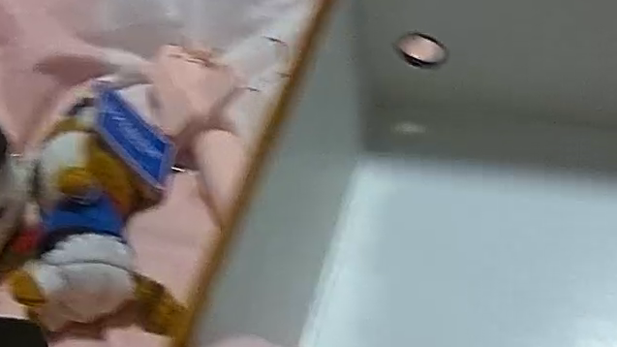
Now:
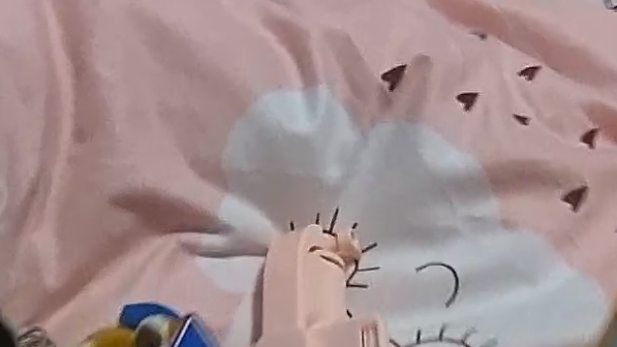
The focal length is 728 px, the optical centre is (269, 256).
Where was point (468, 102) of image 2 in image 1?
out of view
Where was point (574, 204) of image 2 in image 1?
out of view
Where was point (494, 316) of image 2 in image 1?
hidden
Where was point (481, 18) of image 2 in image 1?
out of view
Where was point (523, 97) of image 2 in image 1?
out of view
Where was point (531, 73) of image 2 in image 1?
out of view
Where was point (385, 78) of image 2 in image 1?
out of view
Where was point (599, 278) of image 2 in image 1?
hidden
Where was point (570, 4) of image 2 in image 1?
out of view
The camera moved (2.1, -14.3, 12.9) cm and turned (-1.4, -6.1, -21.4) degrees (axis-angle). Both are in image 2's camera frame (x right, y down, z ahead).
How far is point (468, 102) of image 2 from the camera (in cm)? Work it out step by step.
Same point in image 1: out of view, so can't triangulate
Estimated depth ≈ 35.7 cm
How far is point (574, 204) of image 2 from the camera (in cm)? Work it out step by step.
Same point in image 1: out of view, so can't triangulate
Estimated depth ≈ 34.3 cm
